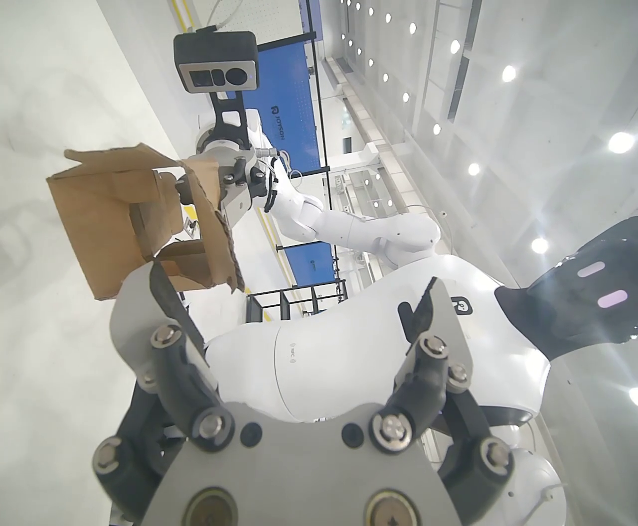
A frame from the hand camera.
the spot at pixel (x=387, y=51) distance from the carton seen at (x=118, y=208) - 288 in.
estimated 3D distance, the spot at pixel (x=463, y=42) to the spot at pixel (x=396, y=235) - 207 in.
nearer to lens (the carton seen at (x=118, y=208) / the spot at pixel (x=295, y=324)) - The carton seen at (x=118, y=208).
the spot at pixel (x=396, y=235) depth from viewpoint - 21 in.
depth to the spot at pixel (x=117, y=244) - 6 in.
